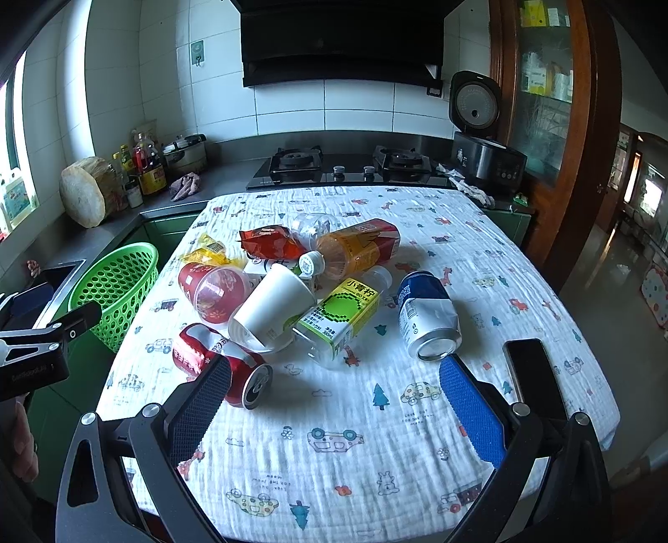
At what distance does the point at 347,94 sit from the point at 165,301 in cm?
111.9

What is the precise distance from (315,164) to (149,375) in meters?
0.86

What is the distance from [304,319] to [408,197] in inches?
20.49

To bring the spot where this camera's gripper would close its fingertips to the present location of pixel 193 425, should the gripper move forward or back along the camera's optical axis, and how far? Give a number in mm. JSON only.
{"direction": "back", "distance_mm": 58}

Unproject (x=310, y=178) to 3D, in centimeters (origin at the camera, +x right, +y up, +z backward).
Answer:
(-7.8, 36.2, -82.7)

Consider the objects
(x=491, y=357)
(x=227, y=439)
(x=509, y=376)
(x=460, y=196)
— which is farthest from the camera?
(x=460, y=196)

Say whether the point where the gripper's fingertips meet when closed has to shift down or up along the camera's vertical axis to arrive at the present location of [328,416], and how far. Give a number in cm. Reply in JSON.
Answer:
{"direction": "down", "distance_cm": 10.2}

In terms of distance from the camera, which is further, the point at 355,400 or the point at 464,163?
the point at 464,163

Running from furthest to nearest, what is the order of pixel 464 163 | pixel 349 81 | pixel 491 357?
pixel 349 81, pixel 464 163, pixel 491 357

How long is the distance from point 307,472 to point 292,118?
4.162ft

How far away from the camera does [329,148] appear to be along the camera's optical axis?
110.5 cm

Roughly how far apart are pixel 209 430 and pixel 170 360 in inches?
4.79

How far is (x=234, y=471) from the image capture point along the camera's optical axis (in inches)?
7.58

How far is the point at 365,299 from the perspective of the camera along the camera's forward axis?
12.31 inches

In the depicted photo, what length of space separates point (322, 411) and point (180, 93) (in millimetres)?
1442

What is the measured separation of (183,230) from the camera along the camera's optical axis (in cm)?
80.4

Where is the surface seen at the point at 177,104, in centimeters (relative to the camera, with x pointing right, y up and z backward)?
(-78.5, 90.5, -87.6)

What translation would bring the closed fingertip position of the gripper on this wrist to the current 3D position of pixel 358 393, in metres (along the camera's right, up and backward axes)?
(0.026, -0.084, -0.136)

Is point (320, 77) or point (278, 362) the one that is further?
point (320, 77)

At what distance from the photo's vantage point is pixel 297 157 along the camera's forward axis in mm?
920

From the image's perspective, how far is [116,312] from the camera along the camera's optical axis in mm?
363

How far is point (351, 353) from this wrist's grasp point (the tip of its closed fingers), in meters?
0.18

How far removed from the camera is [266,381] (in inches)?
9.92

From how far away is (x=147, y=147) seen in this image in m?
0.74

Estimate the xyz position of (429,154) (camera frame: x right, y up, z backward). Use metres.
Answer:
(0.487, 0.652, -1.113)

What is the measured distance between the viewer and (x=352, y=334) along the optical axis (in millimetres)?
302

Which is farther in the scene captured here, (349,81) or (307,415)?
(349,81)
